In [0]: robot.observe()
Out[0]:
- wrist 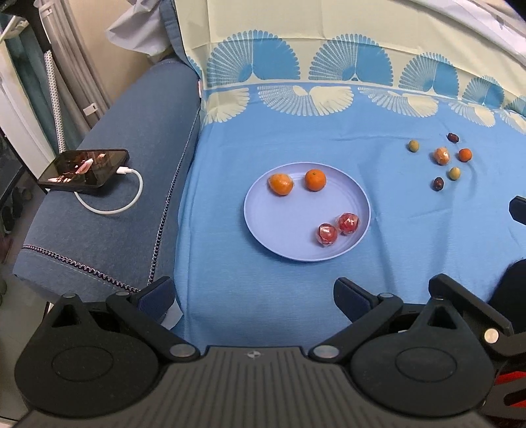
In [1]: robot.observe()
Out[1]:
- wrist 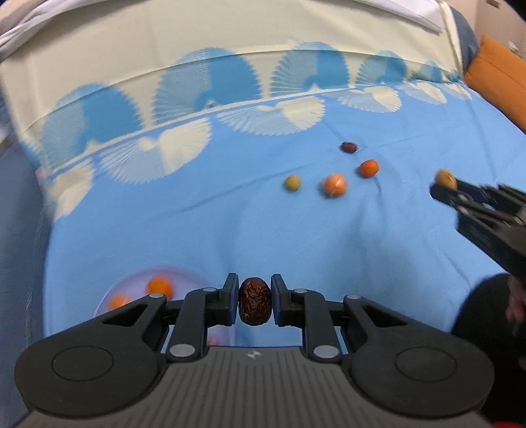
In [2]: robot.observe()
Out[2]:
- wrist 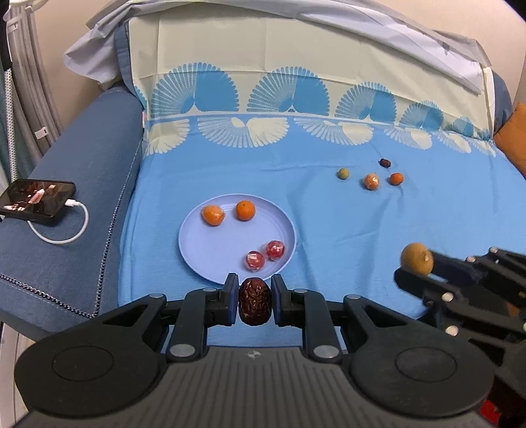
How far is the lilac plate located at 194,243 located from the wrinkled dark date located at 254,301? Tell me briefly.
Roughly 31.0 cm.
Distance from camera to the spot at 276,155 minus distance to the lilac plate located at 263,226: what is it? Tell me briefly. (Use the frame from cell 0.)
By about 11.2 cm.
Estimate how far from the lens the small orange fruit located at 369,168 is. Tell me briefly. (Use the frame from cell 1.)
Approximately 40.2 cm.
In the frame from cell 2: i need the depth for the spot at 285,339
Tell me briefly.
The spot at 285,339 sits about 31.3 cm away.
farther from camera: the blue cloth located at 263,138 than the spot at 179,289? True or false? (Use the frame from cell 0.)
true
